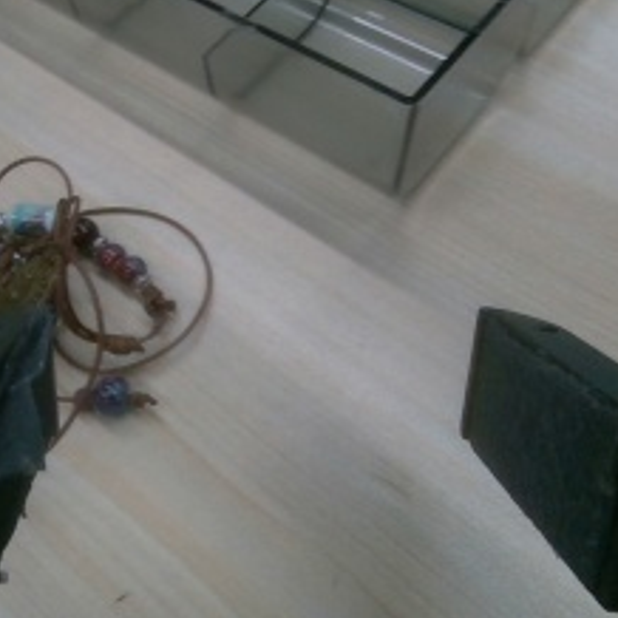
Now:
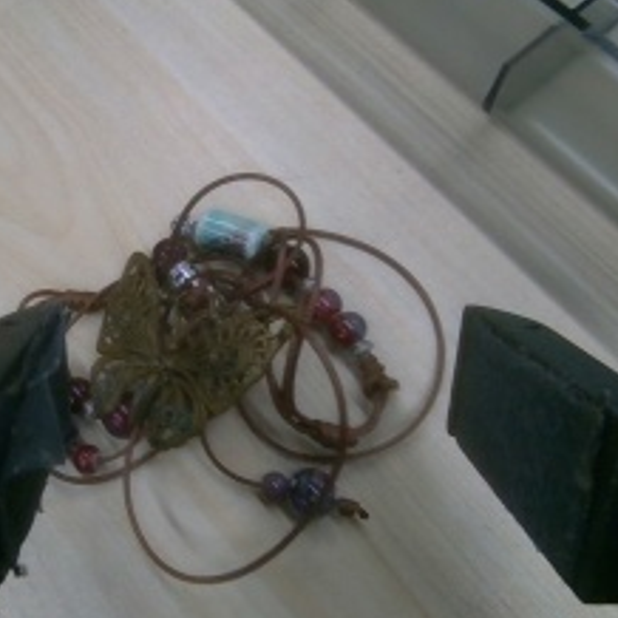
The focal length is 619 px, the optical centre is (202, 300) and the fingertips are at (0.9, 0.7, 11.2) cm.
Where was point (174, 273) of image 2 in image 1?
out of view
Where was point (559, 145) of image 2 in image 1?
[282, 116]
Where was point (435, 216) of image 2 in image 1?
[196, 182]
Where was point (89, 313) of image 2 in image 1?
out of view
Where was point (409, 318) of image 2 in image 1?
[182, 256]
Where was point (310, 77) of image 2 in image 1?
[96, 105]
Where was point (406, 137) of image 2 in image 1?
[171, 132]
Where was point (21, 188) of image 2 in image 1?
out of view
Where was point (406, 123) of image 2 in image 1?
[171, 122]
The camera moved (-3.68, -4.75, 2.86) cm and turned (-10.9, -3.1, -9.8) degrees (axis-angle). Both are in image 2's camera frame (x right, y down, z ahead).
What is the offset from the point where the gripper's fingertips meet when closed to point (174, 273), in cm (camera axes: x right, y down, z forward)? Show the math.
Same point in image 1: out of view, so can't triangulate
Depth by eye ≈ 13.7 cm
Right of the camera = (x − centre x) × depth / focal length = (174 − 202) × 13.7 / 619 = -0.6 cm
Down from the camera = (y − centre y) × depth / focal length = (273 − 300) × 13.7 / 619 = -0.6 cm
From the fingertips = (right, down, depth) − fingertips = (-0.6, -0.6, 13.7) − (0.9, 0.7, 11.2) = (-1.5, -1.3, 2.5) cm
If I closed now, would that point be between the fingertips? no
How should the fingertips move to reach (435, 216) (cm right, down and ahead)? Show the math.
Same point in image 1: (196, 182)
Lens distortion: small
Without the rotation = (196, 182) rotated by (10.9, 3.1, 9.8) degrees = (262, 58)
Disparity in x = 262 − 435 = -173 px
Pixels from centre = 262 − 202 = 60 px
Depth = (focal length × move right − pixels from centre × move ahead) / disparity = (619 × (-3.68) − 60 × 2.86) / (-173) = (-2277.92 − 171.6) / (-173) = -2449.52 / (-173) = 14.2 cm
Right of the camera = (x − centre x) × depth / focal length = (435 − 202) × 14.2 / 619 = 5.3 cm
Down from the camera = (y − centre y) × depth / focal length = (216 − 300) × 14.2 / 619 = -1.9 cm
From the fingertips = (right, down, depth) − fingertips = (5.3, -1.9, 14.2) − (0.9, 0.7, 11.2) = (4.4, -2.6, 3.0) cm
If I closed now, would that point be between the fingertips? no
